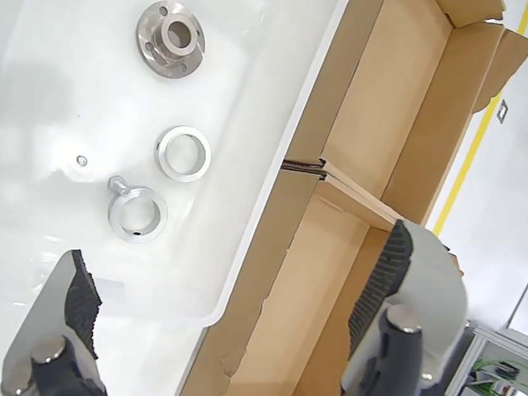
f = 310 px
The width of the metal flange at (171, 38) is 52 mm.
